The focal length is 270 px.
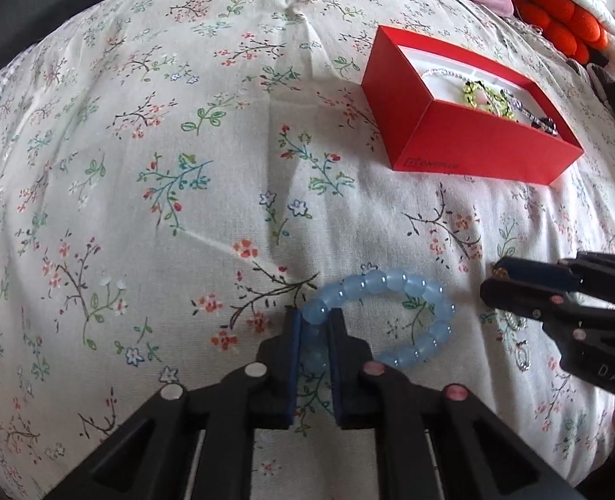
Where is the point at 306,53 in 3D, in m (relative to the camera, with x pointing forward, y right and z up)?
(0.183, -0.002, 0.162)

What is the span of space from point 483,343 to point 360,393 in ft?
0.317

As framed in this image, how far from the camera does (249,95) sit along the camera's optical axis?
0.520ft

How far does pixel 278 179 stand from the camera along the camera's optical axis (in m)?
0.137

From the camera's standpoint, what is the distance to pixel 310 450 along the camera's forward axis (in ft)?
0.309

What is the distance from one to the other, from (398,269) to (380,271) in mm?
11

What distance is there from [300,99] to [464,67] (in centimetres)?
13.9

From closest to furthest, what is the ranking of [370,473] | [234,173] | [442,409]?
1. [442,409]
2. [370,473]
3. [234,173]

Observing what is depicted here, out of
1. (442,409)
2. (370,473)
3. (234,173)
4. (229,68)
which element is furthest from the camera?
(229,68)

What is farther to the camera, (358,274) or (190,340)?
(358,274)

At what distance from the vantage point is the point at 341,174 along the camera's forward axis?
0.477ft

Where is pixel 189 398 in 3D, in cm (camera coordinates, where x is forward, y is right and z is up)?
(6.8, -3.5, -4.4)

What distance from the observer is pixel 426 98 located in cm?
10.7

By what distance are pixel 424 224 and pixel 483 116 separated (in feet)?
0.233

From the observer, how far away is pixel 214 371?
10.3 cm

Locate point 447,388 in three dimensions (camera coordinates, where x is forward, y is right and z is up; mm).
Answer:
(66, 42, -41)

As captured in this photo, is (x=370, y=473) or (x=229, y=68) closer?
(x=370, y=473)

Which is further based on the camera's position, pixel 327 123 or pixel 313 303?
pixel 327 123

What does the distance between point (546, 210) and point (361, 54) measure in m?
0.212

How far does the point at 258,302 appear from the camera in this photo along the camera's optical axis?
11.6 centimetres

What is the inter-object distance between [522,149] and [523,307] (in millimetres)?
107

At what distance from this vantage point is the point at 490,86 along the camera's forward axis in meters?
0.158

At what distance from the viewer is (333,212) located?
0.136m
